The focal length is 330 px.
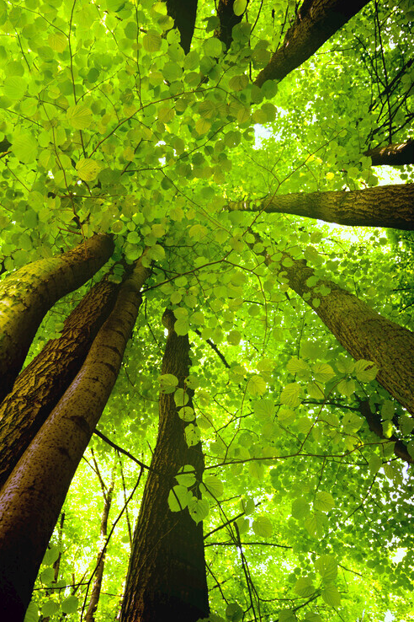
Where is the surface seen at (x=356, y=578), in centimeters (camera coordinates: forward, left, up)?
(951, -408, -743)

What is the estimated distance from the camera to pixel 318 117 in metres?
7.40

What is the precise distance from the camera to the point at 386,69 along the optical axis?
240 inches

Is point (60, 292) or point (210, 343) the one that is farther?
point (210, 343)

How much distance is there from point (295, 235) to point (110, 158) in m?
3.74

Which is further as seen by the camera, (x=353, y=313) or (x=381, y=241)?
(x=381, y=241)

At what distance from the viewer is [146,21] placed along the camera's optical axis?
2579 mm

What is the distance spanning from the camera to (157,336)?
19.8 feet

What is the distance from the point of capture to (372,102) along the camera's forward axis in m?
6.31

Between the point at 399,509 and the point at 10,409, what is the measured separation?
741 centimetres

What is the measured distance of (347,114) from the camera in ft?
22.4

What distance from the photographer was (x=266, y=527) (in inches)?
63.4

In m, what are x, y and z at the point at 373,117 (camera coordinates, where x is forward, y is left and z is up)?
(5.82, -2.72, 3.19)

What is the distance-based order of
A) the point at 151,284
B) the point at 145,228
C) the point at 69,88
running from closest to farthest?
the point at 69,88, the point at 145,228, the point at 151,284

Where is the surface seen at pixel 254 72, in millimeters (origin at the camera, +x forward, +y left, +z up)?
(5819, -774, 4045)

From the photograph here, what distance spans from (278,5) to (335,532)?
9.03m

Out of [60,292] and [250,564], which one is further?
[250,564]

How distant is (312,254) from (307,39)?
3100 mm

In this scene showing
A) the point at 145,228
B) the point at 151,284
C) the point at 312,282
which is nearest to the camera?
the point at 145,228

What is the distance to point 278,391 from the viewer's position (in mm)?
6034

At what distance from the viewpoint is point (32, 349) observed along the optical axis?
15.9ft

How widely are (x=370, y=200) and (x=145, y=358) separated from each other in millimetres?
3938

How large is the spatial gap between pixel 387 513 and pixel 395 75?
7857mm
